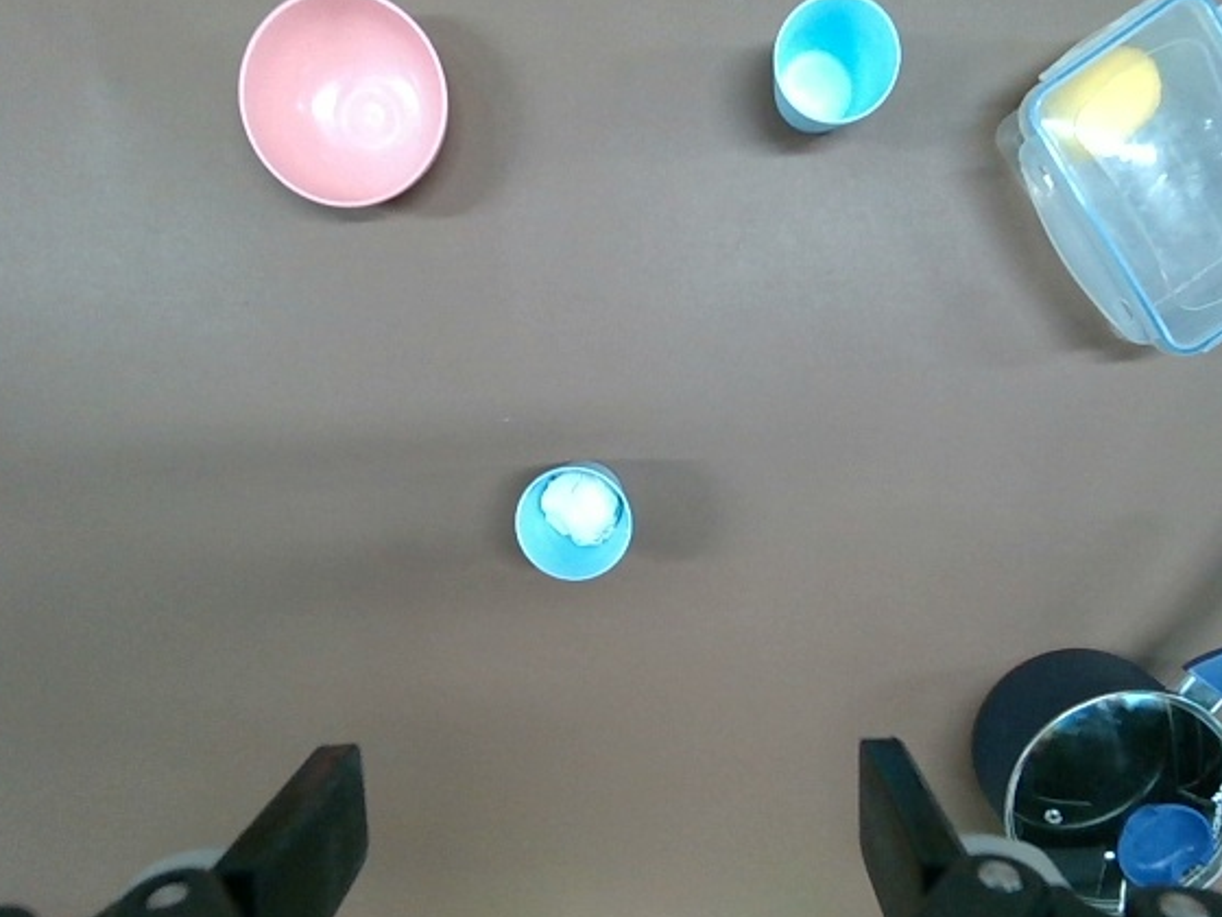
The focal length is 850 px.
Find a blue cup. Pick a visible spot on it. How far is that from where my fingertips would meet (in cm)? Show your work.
Where the fingertips would meet: pixel (615, 752), depth ≈ 16.4 cm
Blue cup: pixel (836, 53), depth ≈ 56.7 cm
Forward = object depth - fingertip depth = 56.7 - 16.4 = 40.3 cm
Right of the fingertips ≈ 12.3 cm
Down from the fingertips ≈ -32.3 cm
Distance = √(forward² + right² + down²) = √(40.3² + 12.3² + (-32.3)²) = 53.1 cm
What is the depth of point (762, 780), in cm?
67.4
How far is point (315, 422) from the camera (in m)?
0.629
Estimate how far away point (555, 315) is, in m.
0.613
